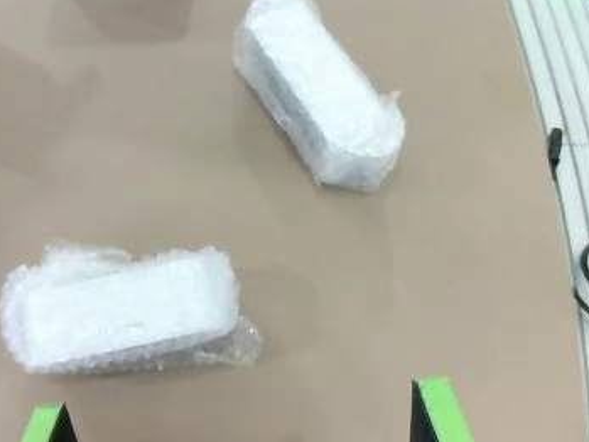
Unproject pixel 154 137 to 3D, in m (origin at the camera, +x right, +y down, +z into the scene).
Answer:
(-0.116, -0.070, 0.501)

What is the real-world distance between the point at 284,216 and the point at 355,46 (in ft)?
0.585

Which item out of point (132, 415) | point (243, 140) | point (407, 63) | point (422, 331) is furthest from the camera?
point (407, 63)

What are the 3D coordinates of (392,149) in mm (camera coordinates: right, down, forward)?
(67, -49, 414)

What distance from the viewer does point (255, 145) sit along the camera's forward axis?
0.502m

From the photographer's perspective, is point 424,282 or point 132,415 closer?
point 132,415

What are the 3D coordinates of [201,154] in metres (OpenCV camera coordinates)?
(-0.075, -0.055, 0.497)

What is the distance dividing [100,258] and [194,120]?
14.7cm

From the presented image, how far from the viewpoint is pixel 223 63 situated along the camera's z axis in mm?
529

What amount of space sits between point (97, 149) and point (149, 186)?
2.32 inches

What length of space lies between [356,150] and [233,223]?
0.120 metres

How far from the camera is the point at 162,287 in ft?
1.226

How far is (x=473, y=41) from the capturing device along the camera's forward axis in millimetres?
552

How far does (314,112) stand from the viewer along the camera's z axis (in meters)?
0.430

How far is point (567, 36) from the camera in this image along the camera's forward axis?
73.2 cm

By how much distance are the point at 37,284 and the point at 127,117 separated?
0.190m

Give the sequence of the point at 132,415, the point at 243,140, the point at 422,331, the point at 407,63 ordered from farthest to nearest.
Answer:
the point at 407,63, the point at 243,140, the point at 422,331, the point at 132,415

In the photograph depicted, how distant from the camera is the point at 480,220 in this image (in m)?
0.488

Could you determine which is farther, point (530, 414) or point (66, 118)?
point (66, 118)

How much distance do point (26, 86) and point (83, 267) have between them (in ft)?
0.751

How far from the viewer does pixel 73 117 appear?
19.91 inches

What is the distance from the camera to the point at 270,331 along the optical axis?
0.450 metres

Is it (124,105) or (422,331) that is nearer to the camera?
(422,331)
